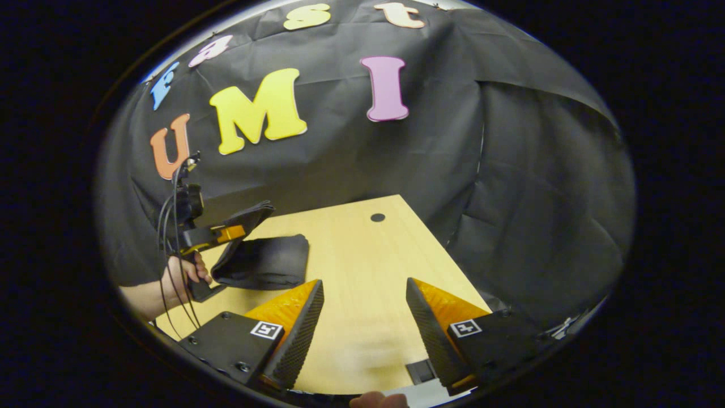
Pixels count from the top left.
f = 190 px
Input: I'd like the distance from the camera to the surface at (x=387, y=201). Give it in mm.
Output: Looking through the camera, the surface at (x=387, y=201) is about 761 mm away.
Input: Determine the distance from the wooden table at (x=362, y=266) to the dark grey jeans at (x=263, y=263). Give it in mm.
Output: The dark grey jeans at (x=263, y=263) lies at a distance from the wooden table at (x=362, y=266) of about 293 mm.
Input: What distance is the wooden table at (x=362, y=266) from the camera at in mm?
Output: Looking through the camera, the wooden table at (x=362, y=266) is about 484 mm away.
